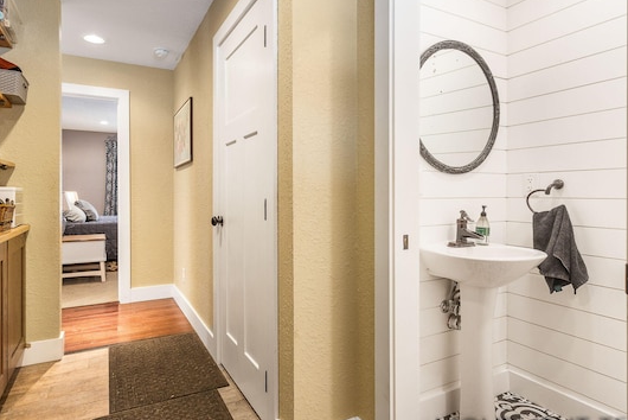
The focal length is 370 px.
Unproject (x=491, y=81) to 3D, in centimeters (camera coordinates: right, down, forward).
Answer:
(99, -72, 207)

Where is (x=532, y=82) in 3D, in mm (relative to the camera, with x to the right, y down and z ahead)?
(1202, -704, 2051)

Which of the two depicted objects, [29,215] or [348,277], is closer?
[348,277]

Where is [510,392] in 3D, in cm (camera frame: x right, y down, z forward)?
(111, 103, 217)

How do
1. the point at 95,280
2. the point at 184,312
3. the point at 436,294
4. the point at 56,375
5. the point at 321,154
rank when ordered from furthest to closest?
the point at 95,280, the point at 184,312, the point at 56,375, the point at 436,294, the point at 321,154

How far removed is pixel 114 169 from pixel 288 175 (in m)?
7.82

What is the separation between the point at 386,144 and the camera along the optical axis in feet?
4.74

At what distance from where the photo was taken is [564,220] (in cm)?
188

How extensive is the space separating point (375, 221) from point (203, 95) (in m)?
1.93

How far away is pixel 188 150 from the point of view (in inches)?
126

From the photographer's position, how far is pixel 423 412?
1869 mm

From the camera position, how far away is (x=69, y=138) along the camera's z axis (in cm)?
760

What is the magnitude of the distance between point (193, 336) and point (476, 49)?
110 inches

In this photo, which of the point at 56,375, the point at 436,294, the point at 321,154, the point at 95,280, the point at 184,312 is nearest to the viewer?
the point at 321,154

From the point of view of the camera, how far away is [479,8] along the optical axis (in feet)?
6.67

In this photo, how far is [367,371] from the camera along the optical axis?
1.61m

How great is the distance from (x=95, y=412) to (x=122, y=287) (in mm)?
2065

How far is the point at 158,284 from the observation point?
3977 mm

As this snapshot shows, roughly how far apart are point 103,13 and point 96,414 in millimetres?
2686

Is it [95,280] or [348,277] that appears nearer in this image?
[348,277]

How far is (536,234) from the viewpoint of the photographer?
1973 mm

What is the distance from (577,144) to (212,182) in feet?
7.02
